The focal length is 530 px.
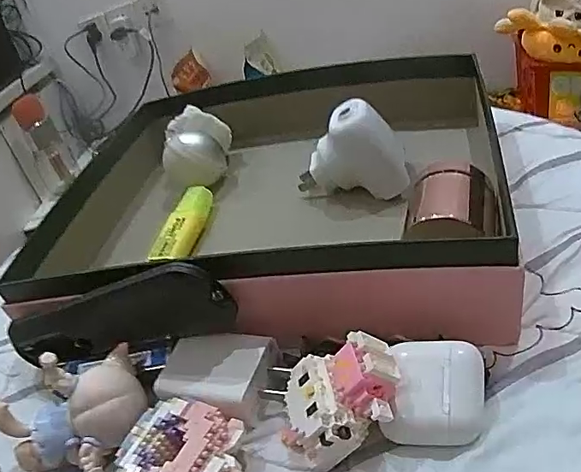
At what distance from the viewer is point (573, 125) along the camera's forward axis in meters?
0.935

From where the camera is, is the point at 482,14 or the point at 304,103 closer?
the point at 304,103

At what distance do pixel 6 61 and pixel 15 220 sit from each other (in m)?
0.420

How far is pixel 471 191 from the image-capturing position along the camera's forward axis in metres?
0.246

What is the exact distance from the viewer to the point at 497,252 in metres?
0.196

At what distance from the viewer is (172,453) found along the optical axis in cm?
19.6

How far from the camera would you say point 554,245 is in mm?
261

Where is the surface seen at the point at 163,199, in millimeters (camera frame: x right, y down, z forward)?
(-98, -31, 405)

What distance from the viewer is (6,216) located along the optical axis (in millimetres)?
1097

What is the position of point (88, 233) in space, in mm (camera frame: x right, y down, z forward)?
(-145, -8, 362)

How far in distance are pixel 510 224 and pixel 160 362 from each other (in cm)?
17.2

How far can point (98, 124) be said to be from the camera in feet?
4.516

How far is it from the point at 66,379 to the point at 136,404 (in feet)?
0.146

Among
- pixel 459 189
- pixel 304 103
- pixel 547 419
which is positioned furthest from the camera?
pixel 304 103

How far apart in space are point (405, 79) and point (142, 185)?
227mm

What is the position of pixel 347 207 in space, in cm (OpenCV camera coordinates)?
(3.5, -1.8, 32.9)

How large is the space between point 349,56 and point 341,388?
1.116 m

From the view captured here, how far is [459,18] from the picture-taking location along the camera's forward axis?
108.2 cm

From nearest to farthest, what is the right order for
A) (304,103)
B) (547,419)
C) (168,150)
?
(547,419)
(168,150)
(304,103)

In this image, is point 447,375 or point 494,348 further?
point 494,348

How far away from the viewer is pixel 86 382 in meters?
0.223

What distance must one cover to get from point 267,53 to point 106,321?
1027 mm

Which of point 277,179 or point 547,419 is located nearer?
point 547,419
